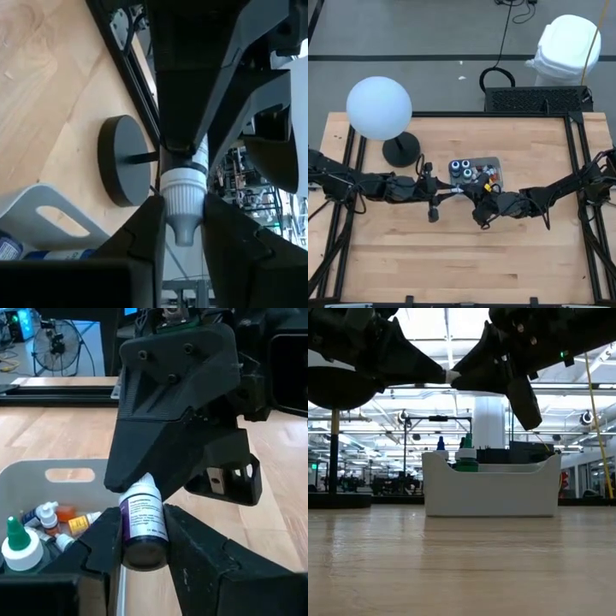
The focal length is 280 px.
Taking the small purple white-capped bottle near x=143, y=523 as the reference, how far behind it is the spot at pixel x=255, y=547 in depth? 21.5 cm
Given the spot at pixel x=92, y=443 and the white plastic tray near x=22, y=482, return the one farther from the camera. the spot at pixel x=92, y=443
Is the spot at pixel x=213, y=596 more remote from the camera than the spot at pixel x=46, y=528? no
Estimate depth: the spot at pixel x=167, y=561. 9.7 cm
